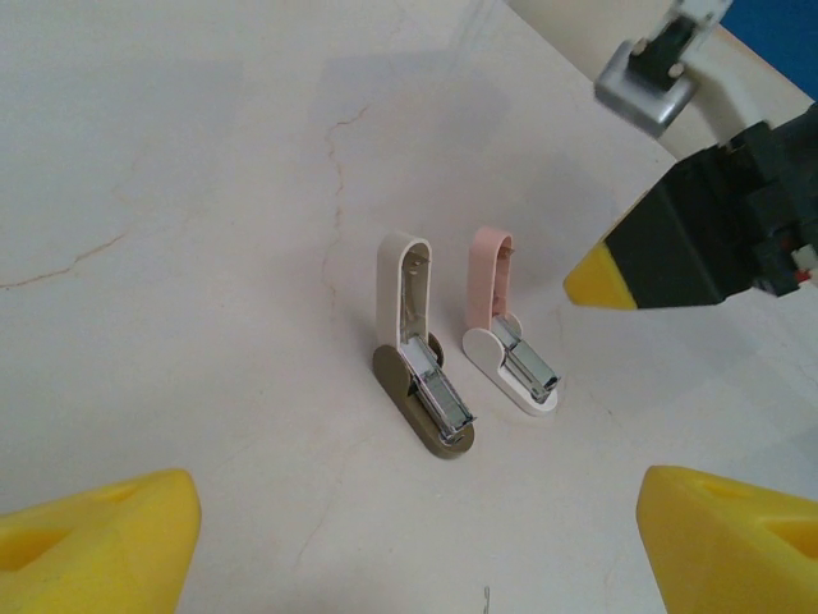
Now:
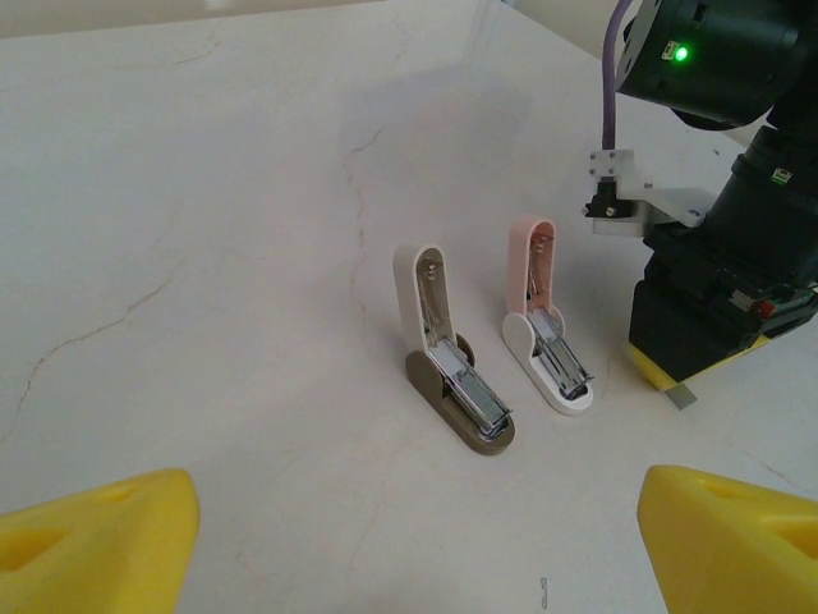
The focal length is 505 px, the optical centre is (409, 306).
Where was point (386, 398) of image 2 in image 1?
[349, 389]
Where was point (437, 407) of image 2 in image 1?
[400, 405]
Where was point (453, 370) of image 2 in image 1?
[421, 369]
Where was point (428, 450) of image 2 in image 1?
[387, 448]
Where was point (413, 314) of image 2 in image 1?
[391, 307]
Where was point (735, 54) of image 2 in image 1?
moved
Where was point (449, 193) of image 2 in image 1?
[429, 185]
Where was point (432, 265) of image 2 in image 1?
[418, 260]
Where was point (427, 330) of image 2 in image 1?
[401, 325]
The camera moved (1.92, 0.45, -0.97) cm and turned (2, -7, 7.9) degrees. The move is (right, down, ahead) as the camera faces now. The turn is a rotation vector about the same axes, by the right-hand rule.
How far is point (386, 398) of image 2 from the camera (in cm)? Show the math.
Match in image 1: (349, 389)
Lens distortion: small
With the camera's turn undone = (349, 389) rotated by (-2, 7, -7.9) degrees = (424, 410)
Shift in x = 424 − 386 = 38 px
Pixels from centre = 424 − 409 = 15 px
Depth = (focal length × move right − pixels from centre × move ahead) ÷ shift = (505 × 1.92 − 15 × (-0.97)) ÷ 38 = (969.6 − (-14.55)) ÷ 38 = 984.15 ÷ 38 = 25.9 cm
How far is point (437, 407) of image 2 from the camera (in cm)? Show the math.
Match in image 1: (400, 405)
Lens distortion: small
With the camera's turn undone = (400, 405) rotated by (-2, 7, -7.9) degrees = (477, 420)
Shift in x = 477 − 437 = 40 px
Pixels from centre = 477 − 409 = 68 px
Depth = (focal length × move right − pixels from centre × move ahead) ÷ shift = (505 × 1.92 − 68 × (-0.97)) ÷ 40 = (969.6 − (-65.96)) ÷ 40 = 1035.56 ÷ 40 = 25.9 cm
